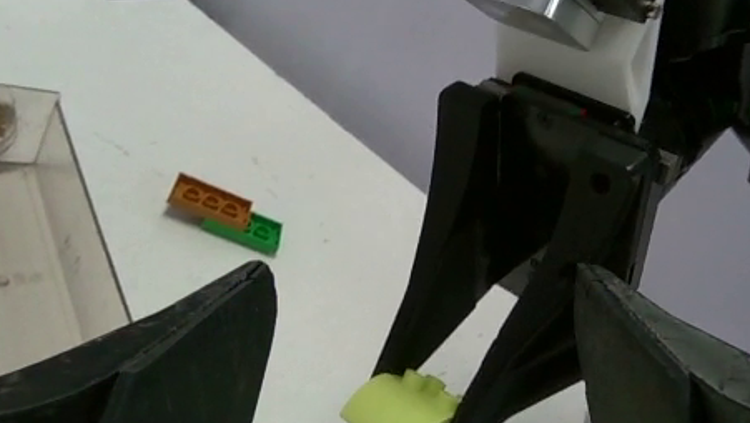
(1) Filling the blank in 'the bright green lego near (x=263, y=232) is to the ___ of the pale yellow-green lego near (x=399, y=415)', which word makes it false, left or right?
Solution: Right
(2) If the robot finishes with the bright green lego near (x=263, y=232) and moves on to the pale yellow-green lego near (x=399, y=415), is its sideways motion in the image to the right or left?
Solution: Right
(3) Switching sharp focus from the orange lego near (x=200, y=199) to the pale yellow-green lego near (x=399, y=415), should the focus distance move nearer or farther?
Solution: Nearer
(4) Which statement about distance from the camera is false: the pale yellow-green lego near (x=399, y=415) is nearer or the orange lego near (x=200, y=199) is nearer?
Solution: The orange lego is nearer
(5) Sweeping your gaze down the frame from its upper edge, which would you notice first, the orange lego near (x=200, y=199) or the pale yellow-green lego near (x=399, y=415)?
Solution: The orange lego
